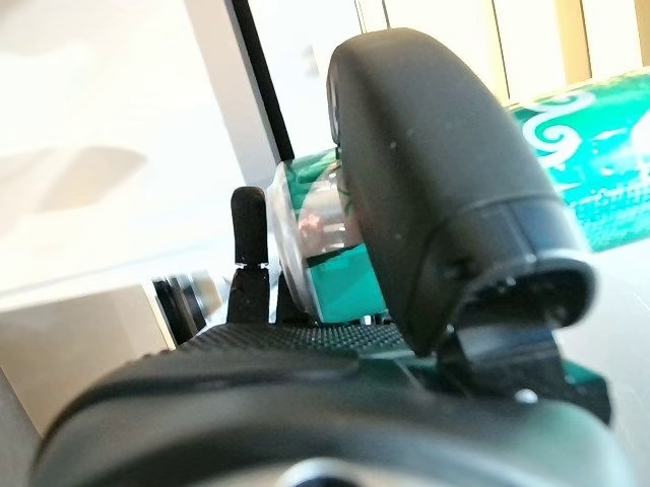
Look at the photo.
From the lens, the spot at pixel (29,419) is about 0.565 m away.
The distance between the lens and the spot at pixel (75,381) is 0.512 m.
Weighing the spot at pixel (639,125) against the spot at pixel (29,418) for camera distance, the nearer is the spot at pixel (639,125).
